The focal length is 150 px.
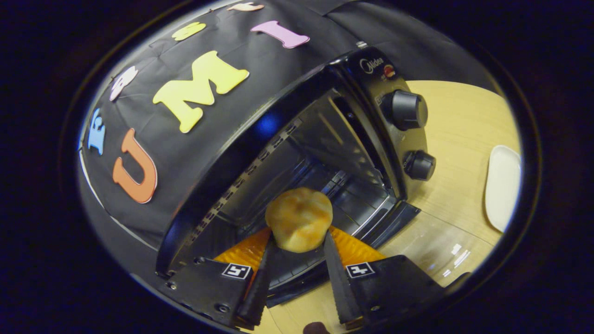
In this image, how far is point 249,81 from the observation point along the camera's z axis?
44.6 centimetres

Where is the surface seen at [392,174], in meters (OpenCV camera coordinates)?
(0.098, 0.005, 0.130)

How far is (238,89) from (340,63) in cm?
53.0

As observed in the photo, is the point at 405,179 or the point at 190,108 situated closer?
the point at 405,179

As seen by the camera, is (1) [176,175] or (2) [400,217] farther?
(1) [176,175]

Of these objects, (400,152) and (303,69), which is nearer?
(400,152)

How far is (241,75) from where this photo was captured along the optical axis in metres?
0.429

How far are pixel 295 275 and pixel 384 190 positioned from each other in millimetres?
168

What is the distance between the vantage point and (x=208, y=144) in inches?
18.14

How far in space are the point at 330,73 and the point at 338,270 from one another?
13.5 centimetres

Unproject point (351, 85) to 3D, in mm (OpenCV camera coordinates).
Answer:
(34, -62, 75)

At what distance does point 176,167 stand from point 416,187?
696 mm

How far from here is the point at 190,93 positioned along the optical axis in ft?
1.246

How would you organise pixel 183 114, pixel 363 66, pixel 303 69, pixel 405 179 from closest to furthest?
pixel 363 66 < pixel 405 179 < pixel 183 114 < pixel 303 69

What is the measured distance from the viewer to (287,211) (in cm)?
12.1

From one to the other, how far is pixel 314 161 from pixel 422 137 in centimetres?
23.7

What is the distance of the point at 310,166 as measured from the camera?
33.5 cm

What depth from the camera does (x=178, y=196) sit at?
1.446 feet

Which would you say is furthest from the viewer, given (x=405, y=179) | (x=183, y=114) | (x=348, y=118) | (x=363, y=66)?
(x=183, y=114)

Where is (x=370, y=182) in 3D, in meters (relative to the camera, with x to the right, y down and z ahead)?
(0.095, 0.017, 0.178)

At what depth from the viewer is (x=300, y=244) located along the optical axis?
11.0 centimetres

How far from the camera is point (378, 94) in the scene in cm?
8.0

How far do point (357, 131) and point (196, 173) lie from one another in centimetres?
56.4
